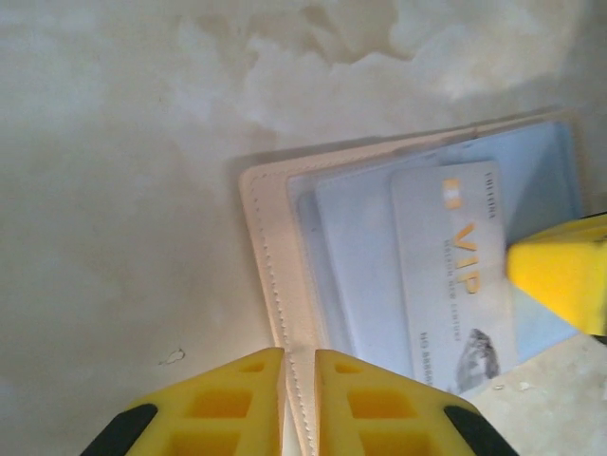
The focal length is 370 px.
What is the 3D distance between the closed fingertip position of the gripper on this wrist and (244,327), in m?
0.031

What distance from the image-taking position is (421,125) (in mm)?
145

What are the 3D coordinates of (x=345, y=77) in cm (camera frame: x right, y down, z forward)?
(1.7, -5.5, 13.3)

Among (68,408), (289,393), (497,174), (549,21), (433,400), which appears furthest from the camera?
(549,21)

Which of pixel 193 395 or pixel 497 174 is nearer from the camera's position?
pixel 193 395

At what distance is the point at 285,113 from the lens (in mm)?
124

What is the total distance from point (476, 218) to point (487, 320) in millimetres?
41

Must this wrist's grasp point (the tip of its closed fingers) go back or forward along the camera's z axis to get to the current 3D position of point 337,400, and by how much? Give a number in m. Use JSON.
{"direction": "back", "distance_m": 0.027}

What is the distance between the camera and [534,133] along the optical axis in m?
0.158

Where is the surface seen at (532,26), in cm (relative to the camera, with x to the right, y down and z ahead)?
(10.7, -9.3, 16.8)

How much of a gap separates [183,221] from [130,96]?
0.039 meters

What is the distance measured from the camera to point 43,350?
0.099 meters

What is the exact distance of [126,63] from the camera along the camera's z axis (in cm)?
10.6

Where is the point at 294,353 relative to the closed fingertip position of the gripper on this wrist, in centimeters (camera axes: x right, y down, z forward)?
(-0.2, 0.7, 3.2)

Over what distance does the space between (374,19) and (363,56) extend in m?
0.015

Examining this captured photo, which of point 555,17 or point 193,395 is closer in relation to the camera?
point 193,395

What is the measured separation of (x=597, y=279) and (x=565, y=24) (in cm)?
13.2

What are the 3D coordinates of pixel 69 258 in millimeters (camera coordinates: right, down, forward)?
(-62, 8, 101)

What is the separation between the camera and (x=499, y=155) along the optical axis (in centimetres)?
15.1

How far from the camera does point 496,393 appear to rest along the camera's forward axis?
0.160m

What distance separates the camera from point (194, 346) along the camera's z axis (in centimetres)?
11.4

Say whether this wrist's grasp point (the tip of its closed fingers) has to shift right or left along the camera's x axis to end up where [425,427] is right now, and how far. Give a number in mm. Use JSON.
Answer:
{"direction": "right", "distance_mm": 19}

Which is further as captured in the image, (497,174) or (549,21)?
(549,21)

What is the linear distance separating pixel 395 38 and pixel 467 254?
8.7 cm

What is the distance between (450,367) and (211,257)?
0.333 feet

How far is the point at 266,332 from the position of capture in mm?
122

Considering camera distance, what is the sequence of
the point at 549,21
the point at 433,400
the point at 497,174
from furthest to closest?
the point at 549,21, the point at 497,174, the point at 433,400
